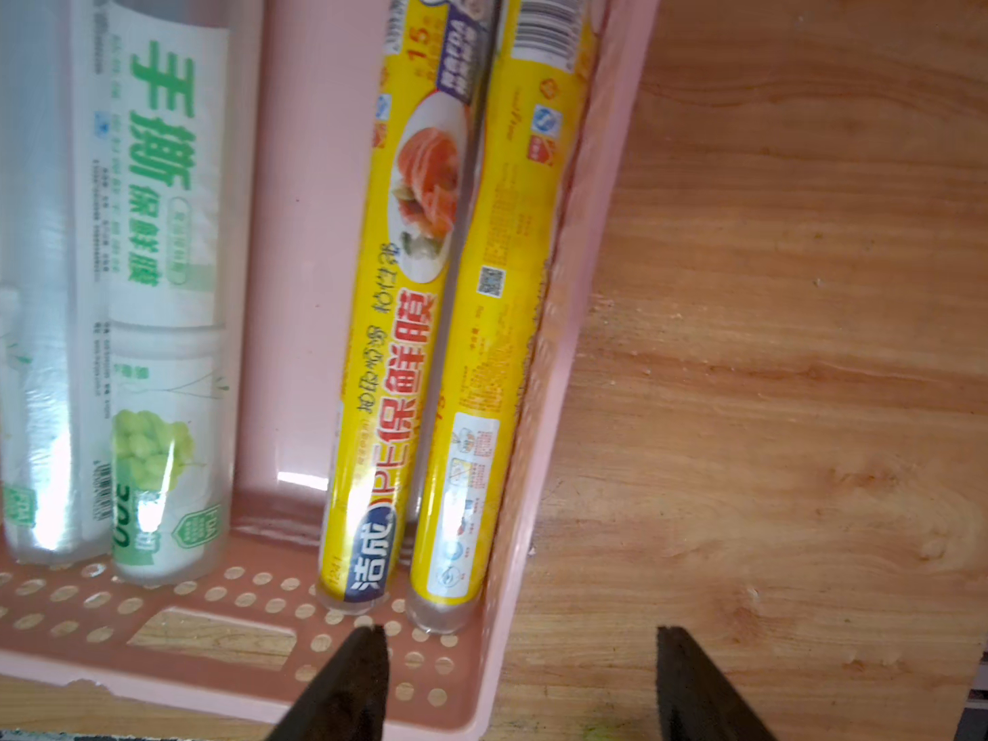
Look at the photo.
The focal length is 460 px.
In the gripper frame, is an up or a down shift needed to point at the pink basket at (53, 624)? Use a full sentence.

To aim directly at the pink basket at (53, 624), the end effector must shift, in its own frame, down.

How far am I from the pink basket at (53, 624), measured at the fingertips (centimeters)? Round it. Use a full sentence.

Right now, the pink basket is 23 centimeters from the gripper tips.

